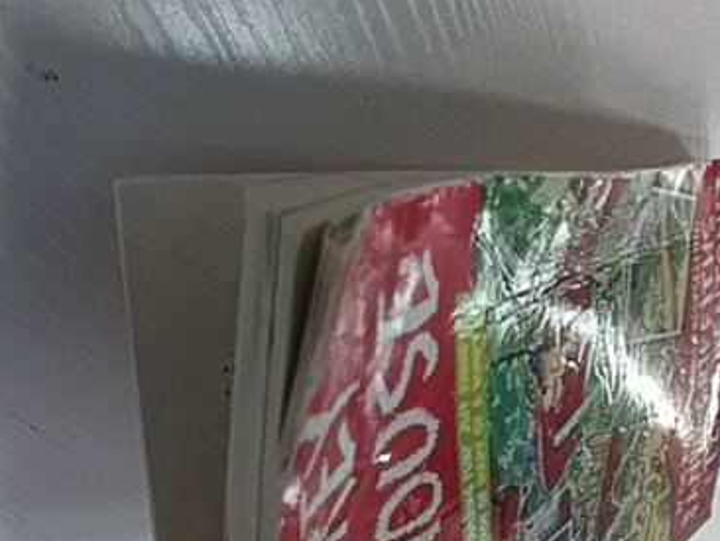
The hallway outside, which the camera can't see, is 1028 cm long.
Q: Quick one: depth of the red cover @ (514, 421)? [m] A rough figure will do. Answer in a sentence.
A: The depth of the red cover @ (514, 421) is 0.12 m.
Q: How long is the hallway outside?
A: The hallway outside is 1028 cm long.
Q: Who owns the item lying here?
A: I can't tell who owns it from the photo.
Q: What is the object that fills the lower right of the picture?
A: A book
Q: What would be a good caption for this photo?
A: A worn paperback with a shiny, creased cover lies on a pale surface.
